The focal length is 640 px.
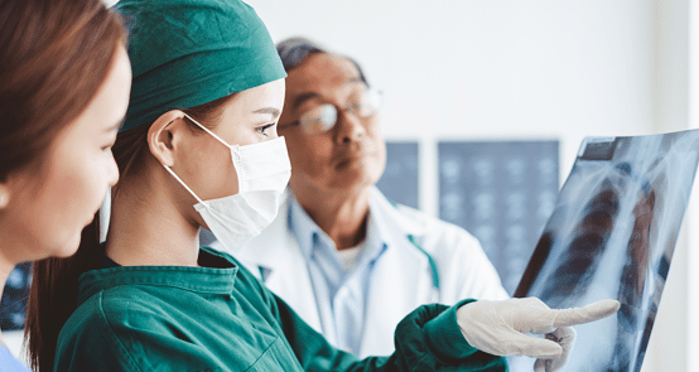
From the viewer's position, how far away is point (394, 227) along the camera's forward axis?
1.60 m

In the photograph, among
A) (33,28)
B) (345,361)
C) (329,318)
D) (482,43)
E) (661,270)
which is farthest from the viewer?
(482,43)

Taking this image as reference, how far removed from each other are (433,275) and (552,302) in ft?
2.24

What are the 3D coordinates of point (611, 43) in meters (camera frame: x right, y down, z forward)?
(0.90, -0.49, 2.22)

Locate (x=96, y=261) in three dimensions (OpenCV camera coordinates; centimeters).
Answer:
(-32, 9, 79)

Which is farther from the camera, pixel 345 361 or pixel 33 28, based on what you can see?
pixel 345 361

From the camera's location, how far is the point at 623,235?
0.85 m

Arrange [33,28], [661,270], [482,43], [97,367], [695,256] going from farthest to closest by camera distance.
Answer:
[482,43], [695,256], [661,270], [97,367], [33,28]

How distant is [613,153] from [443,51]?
134 centimetres

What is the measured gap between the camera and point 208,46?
2.50 ft

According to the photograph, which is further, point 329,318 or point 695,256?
point 695,256

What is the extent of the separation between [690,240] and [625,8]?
0.83m

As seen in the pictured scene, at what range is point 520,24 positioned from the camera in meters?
2.21

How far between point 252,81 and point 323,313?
0.82m

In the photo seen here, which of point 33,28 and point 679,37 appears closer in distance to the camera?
point 33,28

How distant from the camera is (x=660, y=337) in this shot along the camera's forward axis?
2081 millimetres

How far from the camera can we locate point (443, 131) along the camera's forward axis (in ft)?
7.24

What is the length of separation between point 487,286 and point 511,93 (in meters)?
0.89

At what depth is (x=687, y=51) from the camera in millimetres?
1958

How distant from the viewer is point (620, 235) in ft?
2.80

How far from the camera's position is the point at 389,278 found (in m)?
1.53

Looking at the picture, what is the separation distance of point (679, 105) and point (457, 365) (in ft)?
5.07

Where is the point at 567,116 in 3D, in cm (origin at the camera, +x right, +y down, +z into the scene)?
(76, -24, 224)
